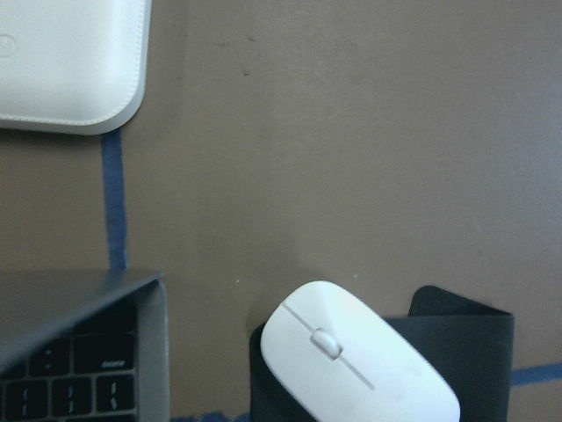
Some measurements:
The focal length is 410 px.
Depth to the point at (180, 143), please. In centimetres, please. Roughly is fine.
22cm
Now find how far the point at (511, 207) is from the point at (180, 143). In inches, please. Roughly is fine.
8in
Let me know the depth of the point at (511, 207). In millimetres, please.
248mm
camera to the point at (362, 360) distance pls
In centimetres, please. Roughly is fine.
21cm
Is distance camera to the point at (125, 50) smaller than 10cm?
no
